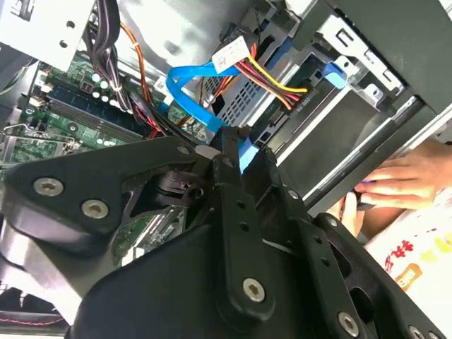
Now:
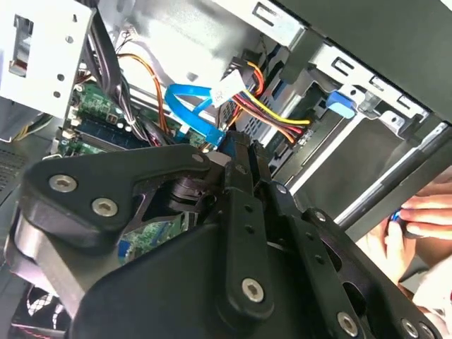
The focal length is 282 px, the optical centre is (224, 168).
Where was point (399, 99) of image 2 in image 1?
[384, 73]
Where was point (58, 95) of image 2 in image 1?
[64, 45]
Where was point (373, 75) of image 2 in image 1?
[367, 48]
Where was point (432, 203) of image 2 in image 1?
[381, 177]
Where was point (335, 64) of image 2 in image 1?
[338, 35]
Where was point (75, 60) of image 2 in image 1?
[87, 10]
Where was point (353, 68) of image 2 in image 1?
[353, 40]
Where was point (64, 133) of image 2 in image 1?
[31, 100]
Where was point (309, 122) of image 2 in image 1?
[307, 90]
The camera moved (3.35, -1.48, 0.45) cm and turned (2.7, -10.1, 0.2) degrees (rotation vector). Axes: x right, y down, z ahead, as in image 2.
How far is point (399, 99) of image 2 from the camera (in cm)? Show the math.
In image 1: (384, 73)
Lens distortion: small
Without the rotation = (384, 73) rotated by (-2.7, 10.1, -0.2) degrees = (454, 76)
Shift in x = 454 - 399 = 55 px
Pixels from centre = 454 - 224 = 230 px
Depth = (focal length * move right - pixels from centre * move ahead) / shift = (282 * 3.35 - 230 * 0.45) / 55 = (944.7 - 103.5) / 55 = 841.2 / 55 = 15.3 cm
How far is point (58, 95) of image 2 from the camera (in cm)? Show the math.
In image 1: (64, 45)
Lens distortion: small
Without the rotation = (64, 45) rotated by (-2.7, 10.1, -0.2) degrees = (126, 70)
Shift in x = 126 - 58 = 68 px
Pixels from centre = 126 - 224 = -98 px
Depth = (focal length * move right - pixels from centre * move ahead) / shift = (282 * 3.35 - (-98) * 0.45) / 68 = (944.7 - (-44.1)) / 68 = 988.8 / 68 = 14.5 cm
